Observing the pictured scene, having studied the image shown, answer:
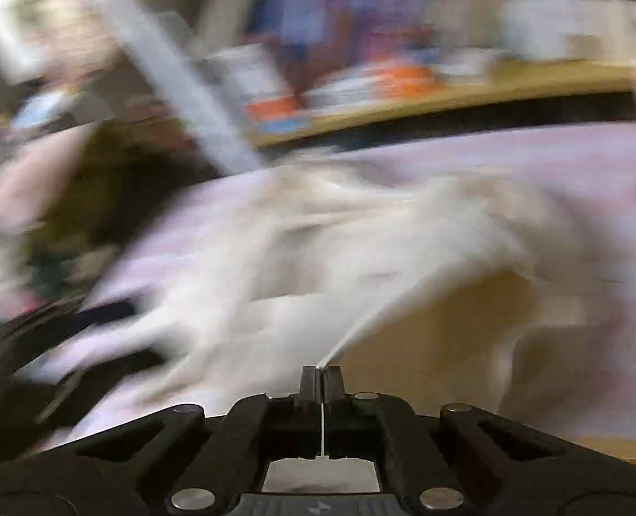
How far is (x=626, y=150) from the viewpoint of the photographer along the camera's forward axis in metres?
0.242

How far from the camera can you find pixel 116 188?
28.20 inches

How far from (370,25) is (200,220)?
33.2cm

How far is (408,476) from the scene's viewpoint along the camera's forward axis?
0.200ft

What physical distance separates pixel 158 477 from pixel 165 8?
2.148 ft

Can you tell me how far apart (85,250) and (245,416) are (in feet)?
2.380

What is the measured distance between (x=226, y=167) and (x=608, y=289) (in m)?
0.551

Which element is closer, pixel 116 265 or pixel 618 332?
pixel 618 332

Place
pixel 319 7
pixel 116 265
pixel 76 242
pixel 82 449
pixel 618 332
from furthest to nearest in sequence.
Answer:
pixel 76 242 > pixel 116 265 > pixel 319 7 > pixel 618 332 > pixel 82 449

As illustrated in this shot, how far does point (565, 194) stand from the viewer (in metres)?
0.250

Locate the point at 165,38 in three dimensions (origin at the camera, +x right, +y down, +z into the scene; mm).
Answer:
(-224, -328, 536)

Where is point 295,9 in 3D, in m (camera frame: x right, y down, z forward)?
(-0.031, -0.341, 0.506)

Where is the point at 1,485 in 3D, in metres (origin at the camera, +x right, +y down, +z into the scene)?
(-0.051, 0.036, 0.046)

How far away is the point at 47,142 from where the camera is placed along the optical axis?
76.0 centimetres

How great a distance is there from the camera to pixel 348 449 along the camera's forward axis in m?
0.089

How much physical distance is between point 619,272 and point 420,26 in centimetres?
38.0

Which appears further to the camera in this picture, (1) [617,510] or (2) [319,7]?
(2) [319,7]

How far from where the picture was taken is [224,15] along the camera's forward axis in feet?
1.720

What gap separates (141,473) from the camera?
0.059 metres

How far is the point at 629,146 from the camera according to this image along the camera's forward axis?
243 millimetres

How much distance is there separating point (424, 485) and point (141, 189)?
2.540 feet

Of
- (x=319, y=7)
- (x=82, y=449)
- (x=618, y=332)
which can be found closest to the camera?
(x=82, y=449)
